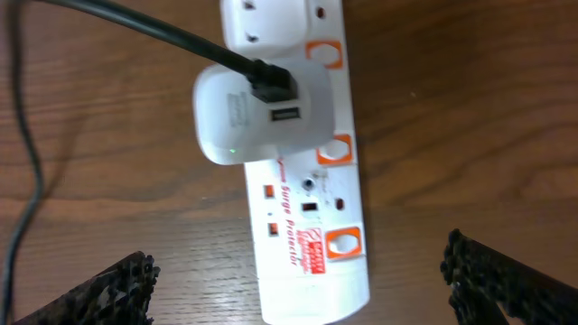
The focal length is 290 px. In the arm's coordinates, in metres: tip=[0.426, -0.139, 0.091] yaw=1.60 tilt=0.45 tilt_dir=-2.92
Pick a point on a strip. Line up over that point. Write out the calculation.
Strip: pixel (307, 272)
Where the gripper would land: (298, 224)
Error right in the image ≈ 0.005 m
Error up in the image ≈ -0.027 m
Image right, in the arm's axes = (cos(yaw), sin(yaw)) = (cos(1.60), sin(1.60)) = (-0.029, 1.000)
Image up, in the arm's axes = (-sin(yaw), cos(yaw)) = (-1.000, -0.029)
Move = error right × image right + error up × image up = 0.005 × (-0.029, 1.000) + (-0.027) × (-1.000, -0.029) = (0.027, 0.006) m
Goal = tip + move = (0.426, -0.139) + (0.027, 0.006) = (0.453, -0.133) m
Length of the move = √(0.027² + 0.006²) = 0.028 m
Lined up already (within 0.02 m)? 0.028 ≥ 0.02, so no
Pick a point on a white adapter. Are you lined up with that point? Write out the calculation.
White adapter: pixel (263, 112)
Where the gripper would land: (298, 224)
Error right in the image ≈ -0.014 m
Error up in the image ≈ 0.057 m
Image right, in the arm's axes = (cos(yaw), sin(yaw)) = (cos(1.60), sin(1.60)) = (-0.029, 1.000)
Image up, in the arm's axes = (-sin(yaw), cos(yaw)) = (-1.000, -0.029)
Move = error right × image right + error up × image up = -0.014 × (-0.029, 1.000) + 0.057 × (-1.000, -0.029) = (-0.057, -0.016) m
Goal = tip + move = (0.426, -0.139) + (-0.057, -0.016) = (0.369, -0.155) m
Length of the move = √((-0.057)² + (-0.016)²) = 0.059 m
Lined up (within 0.02 m)? 0.059 ≥ 0.02, so no
